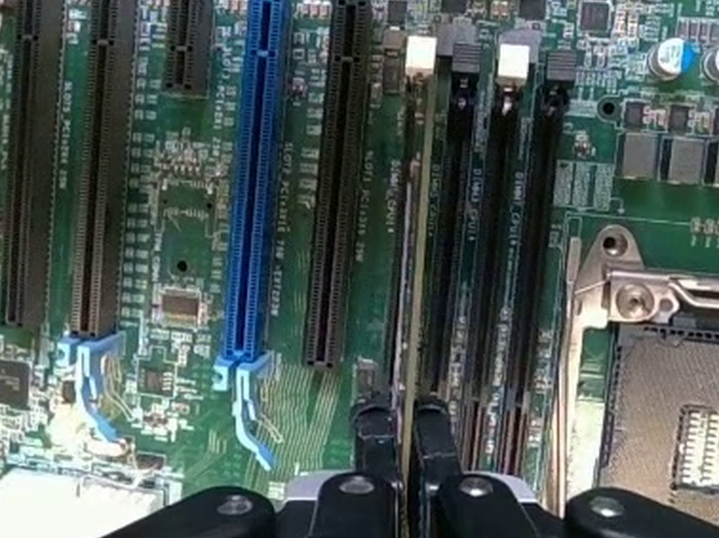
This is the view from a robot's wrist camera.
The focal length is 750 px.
<question>Can you tell how much farther the camera is from the spot at (132, 346) than from the spot at (409, 61)? Round it.</question>
<answer>4 centimeters.</answer>
<question>distance from the spot at (474, 381) to the spot at (202, 172)? Round it.</question>
<answer>That's roughly 9 centimeters.</answer>
<question>Length of the straight line joining the spot at (409, 61) and the spot at (702, 249)? Round it.</question>
<answer>Somewhere around 8 centimeters.</answer>
<question>Depth reading at the spot at (474, 381)? Round it.</question>
<answer>It's roughly 19 centimeters from the lens.</answer>
<question>Report the depth value at the spot at (575, 297). Round it.</question>
<answer>Roughly 18 centimeters.</answer>
<question>Distance, the spot at (132, 346) to the spot at (674, 483)? Round it.</question>
<answer>14 centimeters or so.</answer>
<question>What's the range from the camera to the spot at (202, 172)? Round it.</question>
<answer>Roughly 19 centimeters.</answer>
